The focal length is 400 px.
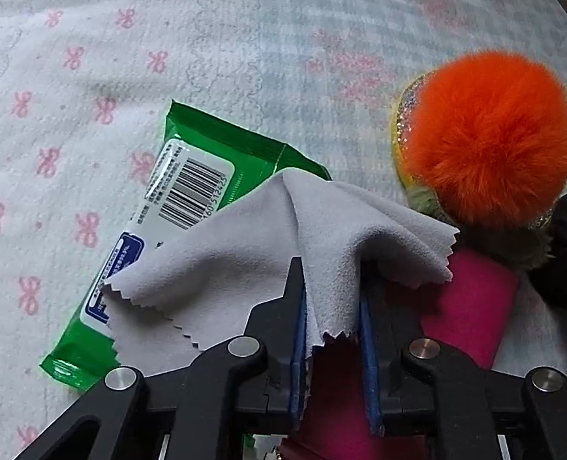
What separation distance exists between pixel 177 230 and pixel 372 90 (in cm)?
13.4

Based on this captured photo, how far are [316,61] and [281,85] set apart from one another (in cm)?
2.9

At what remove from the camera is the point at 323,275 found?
0.335ft

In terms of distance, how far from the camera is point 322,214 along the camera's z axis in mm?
114

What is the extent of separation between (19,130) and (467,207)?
0.199 metres

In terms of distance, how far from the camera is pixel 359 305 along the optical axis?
10.1 centimetres

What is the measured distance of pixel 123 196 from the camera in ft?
0.535

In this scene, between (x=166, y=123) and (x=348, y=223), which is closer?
(x=348, y=223)

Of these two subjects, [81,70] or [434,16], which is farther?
[434,16]

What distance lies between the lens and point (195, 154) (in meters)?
0.154

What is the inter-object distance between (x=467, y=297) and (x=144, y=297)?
10.8 centimetres

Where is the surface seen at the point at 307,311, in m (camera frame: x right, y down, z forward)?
(0.006, 0.020, 0.099)

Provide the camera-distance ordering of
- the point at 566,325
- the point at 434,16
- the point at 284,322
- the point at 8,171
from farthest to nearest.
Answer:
1. the point at 434,16
2. the point at 566,325
3. the point at 8,171
4. the point at 284,322

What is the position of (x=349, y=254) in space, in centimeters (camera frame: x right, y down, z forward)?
(1.7, 0.6, 10.2)

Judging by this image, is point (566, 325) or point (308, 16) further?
point (308, 16)

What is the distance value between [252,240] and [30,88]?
0.148 m

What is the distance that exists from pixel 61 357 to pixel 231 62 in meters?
0.161

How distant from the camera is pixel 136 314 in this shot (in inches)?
4.91

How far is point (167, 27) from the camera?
0.197 metres

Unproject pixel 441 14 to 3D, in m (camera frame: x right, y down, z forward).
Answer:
(0.115, -0.159, 0.251)

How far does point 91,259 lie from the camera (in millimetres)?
151

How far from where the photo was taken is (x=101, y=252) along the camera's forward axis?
0.501 feet

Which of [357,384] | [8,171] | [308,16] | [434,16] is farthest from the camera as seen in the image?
[434,16]
